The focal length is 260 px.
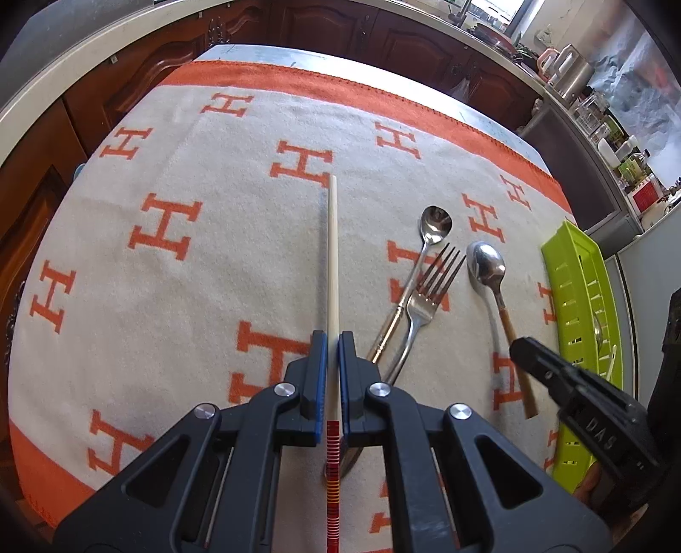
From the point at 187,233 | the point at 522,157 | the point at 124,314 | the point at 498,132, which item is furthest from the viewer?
the point at 498,132

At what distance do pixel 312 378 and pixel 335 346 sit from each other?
36 millimetres

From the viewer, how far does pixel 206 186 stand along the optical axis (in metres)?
0.162

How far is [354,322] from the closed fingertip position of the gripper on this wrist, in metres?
0.021

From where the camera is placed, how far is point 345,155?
0.205 metres

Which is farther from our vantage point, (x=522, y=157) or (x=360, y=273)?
(x=522, y=157)

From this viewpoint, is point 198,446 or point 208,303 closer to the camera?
point 198,446

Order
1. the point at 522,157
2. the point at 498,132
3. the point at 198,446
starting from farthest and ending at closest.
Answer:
the point at 498,132 > the point at 522,157 > the point at 198,446

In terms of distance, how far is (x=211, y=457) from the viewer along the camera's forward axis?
2.09 inches

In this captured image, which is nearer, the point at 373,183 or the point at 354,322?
the point at 354,322

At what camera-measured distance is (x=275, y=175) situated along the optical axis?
0.586 feet

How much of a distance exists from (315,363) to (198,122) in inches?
8.78

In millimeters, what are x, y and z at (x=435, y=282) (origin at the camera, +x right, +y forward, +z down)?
(71, 172, 10)

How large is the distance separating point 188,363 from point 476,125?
1.526ft

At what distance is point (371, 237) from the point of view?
0.573 ft

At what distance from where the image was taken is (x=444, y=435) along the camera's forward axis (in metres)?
0.064

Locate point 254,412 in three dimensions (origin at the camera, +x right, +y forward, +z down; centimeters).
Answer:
(-2.3, 6.8, 4.3)

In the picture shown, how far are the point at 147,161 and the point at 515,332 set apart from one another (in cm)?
33.1

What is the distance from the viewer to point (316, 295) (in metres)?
0.149

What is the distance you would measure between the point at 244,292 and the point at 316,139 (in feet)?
0.473

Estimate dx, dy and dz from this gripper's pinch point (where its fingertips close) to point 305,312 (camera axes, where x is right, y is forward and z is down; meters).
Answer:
(-0.015, 0.012, -0.010)

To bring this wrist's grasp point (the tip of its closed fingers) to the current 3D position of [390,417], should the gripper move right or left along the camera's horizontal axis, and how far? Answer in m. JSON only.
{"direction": "right", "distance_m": 0.017}

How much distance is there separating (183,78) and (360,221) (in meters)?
0.289

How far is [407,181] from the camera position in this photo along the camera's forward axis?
0.686 feet

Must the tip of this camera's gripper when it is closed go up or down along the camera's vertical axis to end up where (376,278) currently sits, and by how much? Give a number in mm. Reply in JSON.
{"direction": "up", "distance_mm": 28}

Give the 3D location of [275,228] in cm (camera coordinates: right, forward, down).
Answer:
(-3.6, 16.1, -2.5)

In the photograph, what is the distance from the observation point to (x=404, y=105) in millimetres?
277
